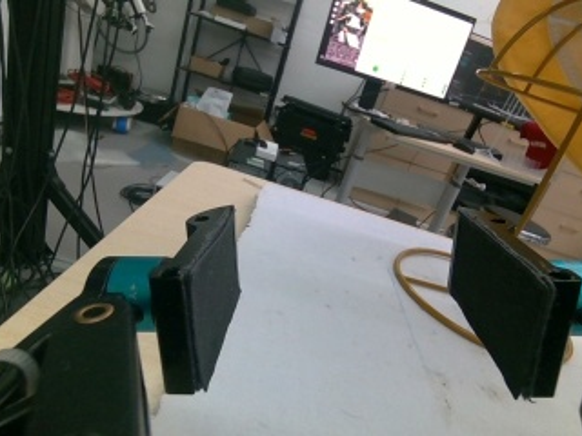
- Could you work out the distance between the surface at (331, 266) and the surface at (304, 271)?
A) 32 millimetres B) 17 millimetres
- A) 32 millimetres
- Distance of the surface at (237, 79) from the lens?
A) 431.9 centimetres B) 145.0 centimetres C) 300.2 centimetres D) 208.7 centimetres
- C) 300.2 centimetres
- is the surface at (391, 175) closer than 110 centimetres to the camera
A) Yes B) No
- B) No
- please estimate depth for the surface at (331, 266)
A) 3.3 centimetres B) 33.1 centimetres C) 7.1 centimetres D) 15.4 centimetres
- B) 33.1 centimetres
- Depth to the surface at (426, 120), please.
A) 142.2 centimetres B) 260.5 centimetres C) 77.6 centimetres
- B) 260.5 centimetres
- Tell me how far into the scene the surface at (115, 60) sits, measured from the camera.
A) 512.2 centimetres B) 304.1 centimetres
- B) 304.1 centimetres
